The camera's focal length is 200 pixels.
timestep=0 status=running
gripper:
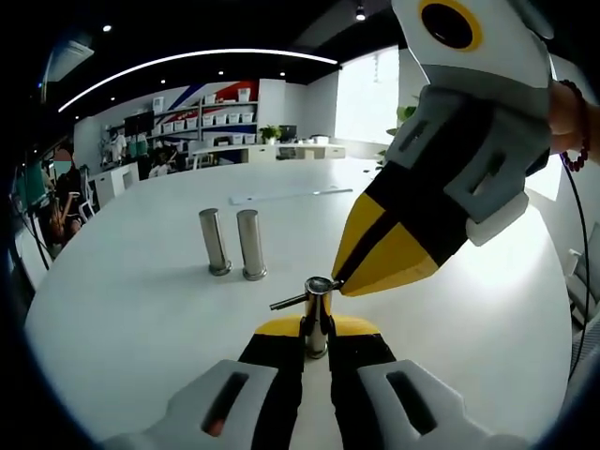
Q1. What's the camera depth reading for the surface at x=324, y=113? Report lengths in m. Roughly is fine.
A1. The surface at x=324, y=113 sits about 4.33m away.

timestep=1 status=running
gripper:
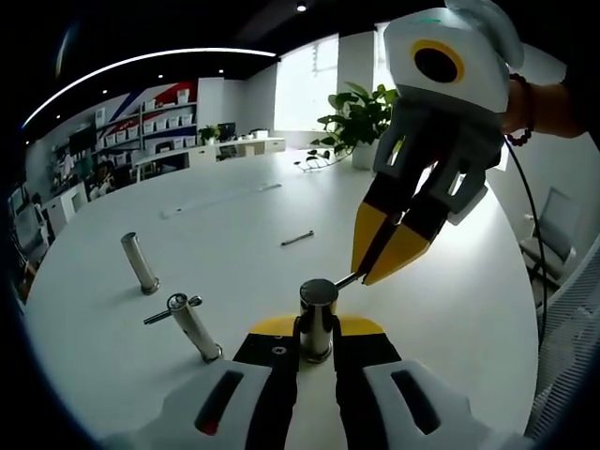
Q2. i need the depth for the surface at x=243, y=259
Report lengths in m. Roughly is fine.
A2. 0.22m or so.

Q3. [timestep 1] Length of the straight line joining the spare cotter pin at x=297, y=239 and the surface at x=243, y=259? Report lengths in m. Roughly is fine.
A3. The distance is about 0.08m.

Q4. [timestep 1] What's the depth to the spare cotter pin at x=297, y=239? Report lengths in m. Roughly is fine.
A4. Its depth is about 0.26m.

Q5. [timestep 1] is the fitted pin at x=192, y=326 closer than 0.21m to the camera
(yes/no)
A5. yes

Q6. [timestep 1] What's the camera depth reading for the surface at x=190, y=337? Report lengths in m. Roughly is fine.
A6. 0.09m from the camera.

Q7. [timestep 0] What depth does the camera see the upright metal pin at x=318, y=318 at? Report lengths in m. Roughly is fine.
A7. Estimated at 0.10m.

